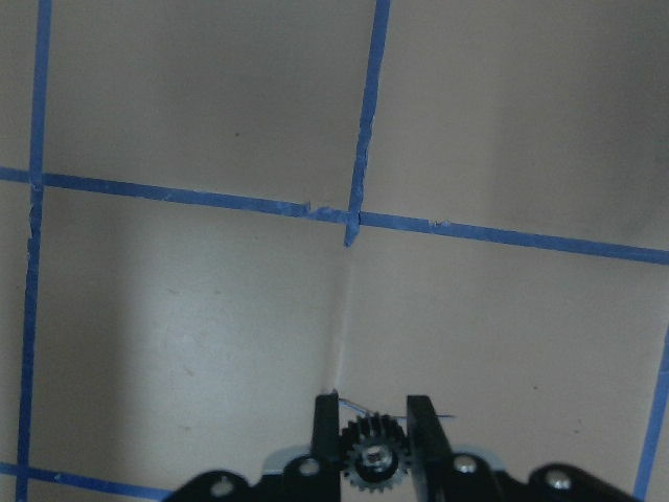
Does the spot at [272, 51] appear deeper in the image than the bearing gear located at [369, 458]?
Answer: yes
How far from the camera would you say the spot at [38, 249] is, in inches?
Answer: Looks like 14.7 in.
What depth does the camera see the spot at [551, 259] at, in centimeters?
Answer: Around 35.6 cm.
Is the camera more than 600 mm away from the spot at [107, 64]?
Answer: no
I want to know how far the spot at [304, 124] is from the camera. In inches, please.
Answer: About 13.9 in.
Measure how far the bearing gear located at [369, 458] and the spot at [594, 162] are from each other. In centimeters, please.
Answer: Around 29.1 cm.
